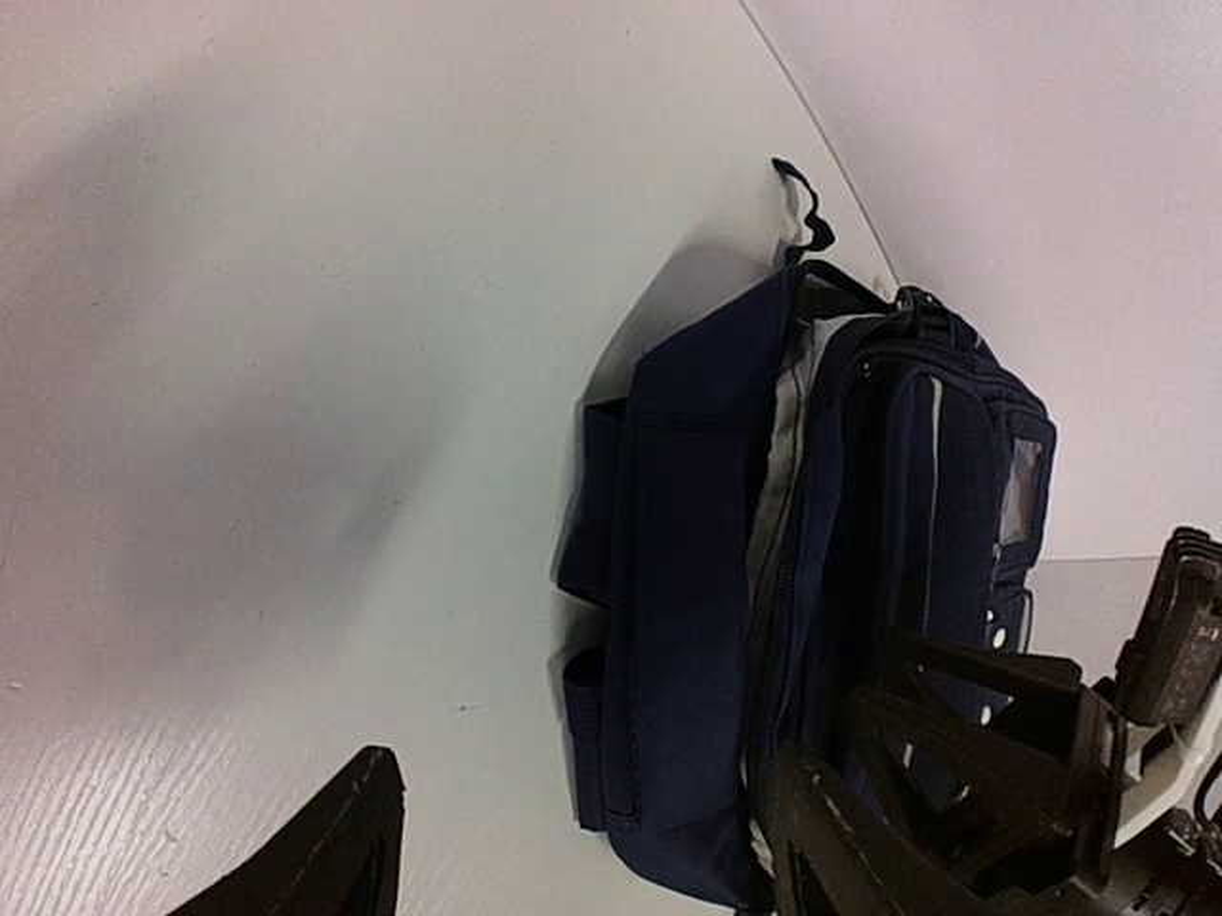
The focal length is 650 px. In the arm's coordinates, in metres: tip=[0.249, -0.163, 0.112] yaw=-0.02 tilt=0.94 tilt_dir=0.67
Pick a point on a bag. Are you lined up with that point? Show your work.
Bag: at (821, 468)
Where the gripper would land, going straight down: (311, 649)
Offset right in the image ≈ 0.135 m
Offset up in the image ≈ 0.056 m
Image right, in the arm's axes = (cos(yaw), sin(yaw)) = (cos(-0.02), sin(-0.02)) = (1.000, -0.020)
Image up, in the arm's axes = (-sin(yaw), cos(yaw)) = (0.020, 1.000)
Move = offset right × image right + offset up × image up = 0.135 × (1.000, -0.020) + 0.056 × (0.020, 1.000) = (0.136, 0.053) m
New position = tip + move = (0.249, -0.163) + (0.136, 0.053) = (0.385, -0.110) m
Length of the move = √(0.136² + 0.053²) = 0.146 m
Lined up (within 0.02 m)? 0.146 ≥ 0.02, so no
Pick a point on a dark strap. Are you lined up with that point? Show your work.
Dark strap: at (821, 233)
Where the gripper would land, going straight down: (311, 649)
Offset right in the image ≈ 0.332 m
Offset up in the image ≈ 0.233 m
Image right, in the arm's axes = (cos(yaw), sin(yaw)) = (cos(-0.02), sin(-0.02)) = (1.000, -0.020)
Image up, in the arm's axes = (-sin(yaw), cos(yaw)) = (0.020, 1.000)
Move = offset right × image right + offset up × image up = 0.332 × (1.000, -0.020) + 0.233 × (0.020, 1.000) = (0.337, 0.226) m
New position = tip + move = (0.249, -0.163) + (0.337, 0.226) = (0.586, 0.063) m
Length of the move = √(0.337² + 0.226²) = 0.406 m
Lined up (within 0.02 m)? 0.406 ≥ 0.02, so no
